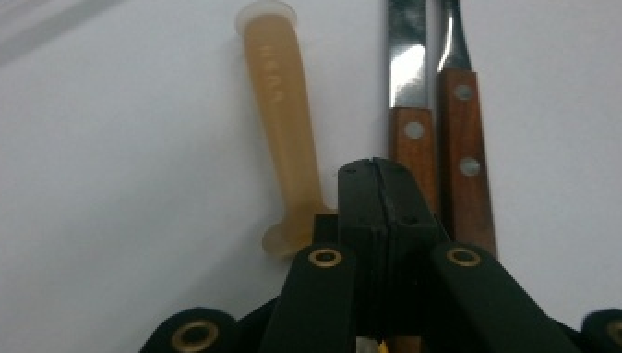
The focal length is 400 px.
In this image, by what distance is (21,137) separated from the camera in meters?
0.134

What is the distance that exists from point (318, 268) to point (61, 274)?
3.51 inches

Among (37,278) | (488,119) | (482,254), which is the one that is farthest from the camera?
(488,119)

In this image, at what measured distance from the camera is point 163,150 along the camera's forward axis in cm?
13.3

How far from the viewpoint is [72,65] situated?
0.143 m

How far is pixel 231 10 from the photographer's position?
0.502 ft

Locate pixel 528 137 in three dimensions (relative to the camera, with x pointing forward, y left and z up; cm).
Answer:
(13.7, -7.7, 1.4)

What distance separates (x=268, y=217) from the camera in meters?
0.126

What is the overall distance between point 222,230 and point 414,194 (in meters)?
0.063

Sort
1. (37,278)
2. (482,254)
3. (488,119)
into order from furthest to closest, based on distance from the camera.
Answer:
(488,119) → (37,278) → (482,254)

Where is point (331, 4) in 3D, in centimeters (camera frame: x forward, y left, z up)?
(15.5, -0.8, 6.7)

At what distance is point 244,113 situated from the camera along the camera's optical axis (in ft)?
0.453

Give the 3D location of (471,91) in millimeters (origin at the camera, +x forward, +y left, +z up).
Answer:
(132, -54, 29)

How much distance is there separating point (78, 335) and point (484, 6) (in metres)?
0.180

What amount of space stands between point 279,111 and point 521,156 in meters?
0.084

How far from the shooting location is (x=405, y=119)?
128 millimetres

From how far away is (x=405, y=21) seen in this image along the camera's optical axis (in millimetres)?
147

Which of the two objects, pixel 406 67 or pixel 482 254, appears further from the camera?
pixel 406 67

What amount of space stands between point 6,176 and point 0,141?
13 mm

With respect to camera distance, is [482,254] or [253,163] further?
[253,163]

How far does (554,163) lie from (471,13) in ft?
0.222

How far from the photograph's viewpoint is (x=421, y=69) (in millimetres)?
139

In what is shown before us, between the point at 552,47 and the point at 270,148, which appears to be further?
the point at 552,47
